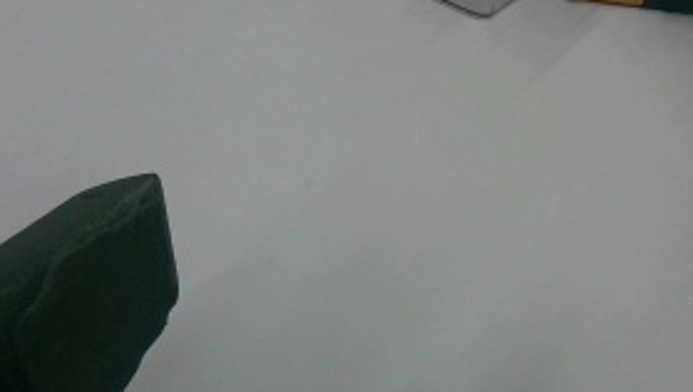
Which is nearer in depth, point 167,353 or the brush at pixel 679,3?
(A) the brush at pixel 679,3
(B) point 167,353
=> (B) point 167,353
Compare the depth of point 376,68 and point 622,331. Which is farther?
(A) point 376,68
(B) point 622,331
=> (A) point 376,68
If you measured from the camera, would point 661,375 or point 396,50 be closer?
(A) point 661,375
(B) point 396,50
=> (A) point 661,375
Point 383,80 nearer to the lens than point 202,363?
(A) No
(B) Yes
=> (A) No
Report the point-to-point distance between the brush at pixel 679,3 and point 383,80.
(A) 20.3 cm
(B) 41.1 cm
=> (A) 20.3 cm
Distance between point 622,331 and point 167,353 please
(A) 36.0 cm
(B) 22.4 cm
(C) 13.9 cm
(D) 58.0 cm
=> (C) 13.9 cm
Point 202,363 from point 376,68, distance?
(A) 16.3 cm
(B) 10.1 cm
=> (A) 16.3 cm
